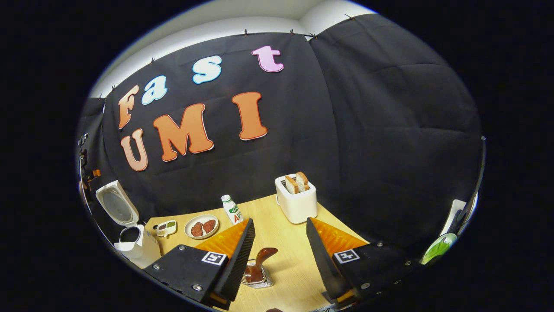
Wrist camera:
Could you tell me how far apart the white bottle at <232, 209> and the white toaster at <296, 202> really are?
24.8 centimetres

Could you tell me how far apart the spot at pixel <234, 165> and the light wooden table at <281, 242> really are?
53.2 centimetres

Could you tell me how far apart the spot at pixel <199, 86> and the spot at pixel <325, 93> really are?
81.0 centimetres

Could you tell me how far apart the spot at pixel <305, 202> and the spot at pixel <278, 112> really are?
57.9 centimetres

